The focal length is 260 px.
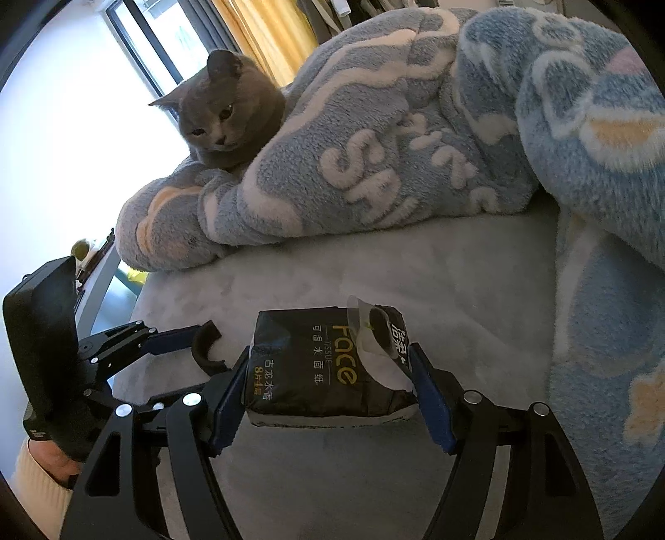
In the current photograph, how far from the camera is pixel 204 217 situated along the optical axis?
225 mm

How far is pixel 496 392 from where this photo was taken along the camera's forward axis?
0.342 feet

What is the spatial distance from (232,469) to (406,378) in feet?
0.404

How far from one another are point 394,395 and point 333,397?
0.024 metres

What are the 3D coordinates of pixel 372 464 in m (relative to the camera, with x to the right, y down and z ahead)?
(0.020, 0.093, 0.103)

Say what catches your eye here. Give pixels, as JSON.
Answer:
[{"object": "half-ring", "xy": [204, 347]}]

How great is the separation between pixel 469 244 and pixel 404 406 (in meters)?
0.133

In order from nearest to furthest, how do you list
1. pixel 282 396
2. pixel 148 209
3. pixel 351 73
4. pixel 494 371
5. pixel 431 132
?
pixel 282 396
pixel 494 371
pixel 351 73
pixel 431 132
pixel 148 209

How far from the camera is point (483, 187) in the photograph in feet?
0.541

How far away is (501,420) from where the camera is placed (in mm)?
61

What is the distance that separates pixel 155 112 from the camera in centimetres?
136.2

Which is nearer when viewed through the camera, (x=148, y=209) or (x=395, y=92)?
(x=395, y=92)

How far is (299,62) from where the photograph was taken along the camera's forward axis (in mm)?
1235

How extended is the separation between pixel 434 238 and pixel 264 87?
0.209 meters

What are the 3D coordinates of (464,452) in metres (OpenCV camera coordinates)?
(0.035, 0.045, 0.049)

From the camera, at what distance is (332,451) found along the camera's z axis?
0.375 ft

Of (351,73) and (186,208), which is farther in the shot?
(186,208)

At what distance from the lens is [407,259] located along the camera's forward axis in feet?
0.594
